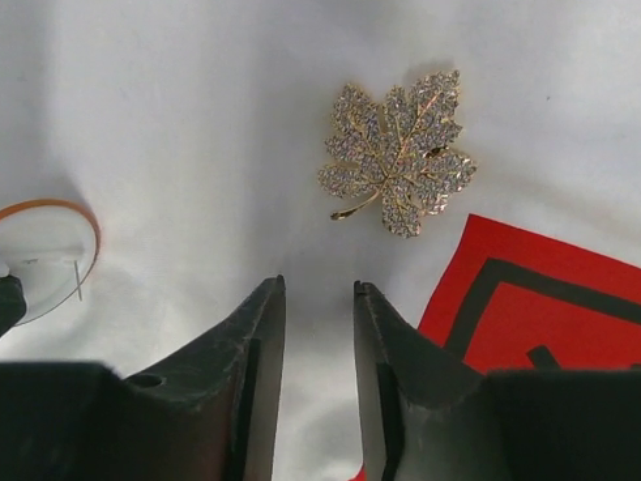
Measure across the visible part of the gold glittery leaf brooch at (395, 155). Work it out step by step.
Real size: about 3.8 cm
Endpoints: (387, 95), (406, 237)
Size in pixels = sqrt((406 - 387)^2 + (237 - 95)^2) = 143 px
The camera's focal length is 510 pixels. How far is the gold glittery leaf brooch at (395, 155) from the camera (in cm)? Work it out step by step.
Depth = focal length * real size / size in pixels = 510 * 3.8 / 143 = 13.6 cm
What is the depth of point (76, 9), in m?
0.127
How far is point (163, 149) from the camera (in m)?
0.138
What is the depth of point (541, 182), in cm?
13.0
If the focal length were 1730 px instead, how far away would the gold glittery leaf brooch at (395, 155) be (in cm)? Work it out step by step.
Depth = focal length * real size / size in pixels = 1730 * 3.8 / 143 = 46.0 cm
